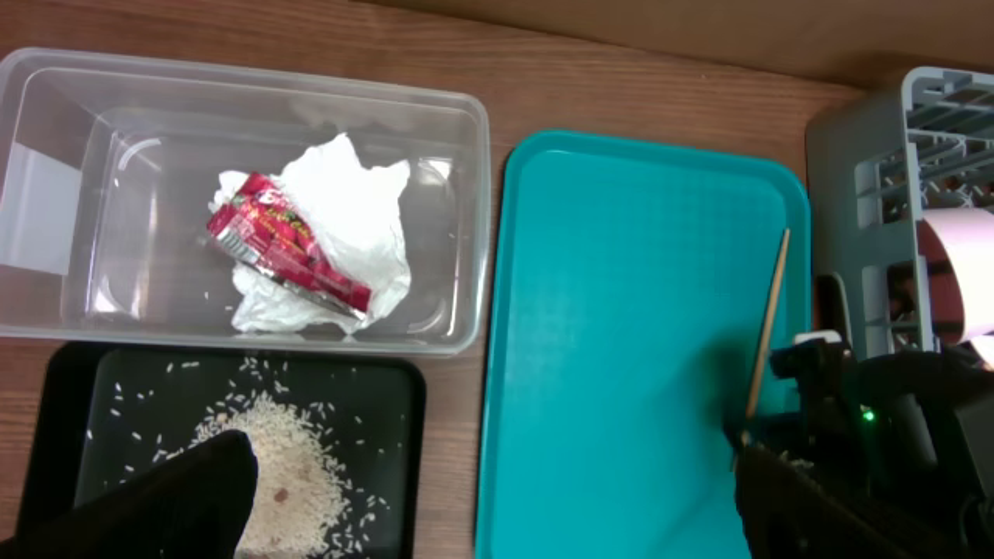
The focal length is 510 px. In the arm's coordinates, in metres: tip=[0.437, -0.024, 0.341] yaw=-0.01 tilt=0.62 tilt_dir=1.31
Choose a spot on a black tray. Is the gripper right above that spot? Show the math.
Black tray: at (375, 387)
Where the gripper would land: (426, 377)
Offset right in the picture ≈ -0.043 m
Offset up in the picture ≈ -0.008 m
Picture right, in the arm's axes = (cos(yaw), sin(yaw)) = (cos(-0.01), sin(-0.01)) = (1.000, -0.010)
Picture up, in the arm's axes = (-sin(yaw), cos(yaw)) = (0.010, 1.000)
Move = offset right * picture right + offset up * picture up = -0.043 * (1.000, -0.010) + (-0.008) * (0.010, 1.000) = (-0.043, -0.008) m
Goal = tip + move = (0.437, -0.024) + (-0.043, -0.008) = (0.394, -0.032) m
Distance to move = sqrt((-0.043)^2 + (-0.008)^2) = 0.044 m
Lined up (within 0.02 m)? 0.044 >= 0.02, so no
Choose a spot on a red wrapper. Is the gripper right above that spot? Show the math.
Red wrapper: at (260, 232)
Where the gripper would land: (426, 377)
Offset right in the picture ≈ -0.129 m
Offset up in the picture ≈ 0.109 m
Picture right, in the arm's axes = (cos(yaw), sin(yaw)) = (cos(-0.01), sin(-0.01)) = (1.000, -0.010)
Picture up, in the arm's axes = (-sin(yaw), cos(yaw)) = (0.010, 1.000)
Move = offset right * picture right + offset up * picture up = -0.129 * (1.000, -0.010) + 0.109 * (0.010, 1.000) = (-0.128, 0.110) m
Goal = tip + move = (0.437, -0.024) + (-0.128, 0.110) = (0.309, 0.086) m
Distance to move = sqrt((-0.128)^2 + 0.110^2) = 0.169 m
Lined up (within 0.02 m)? 0.169 >= 0.02, so no
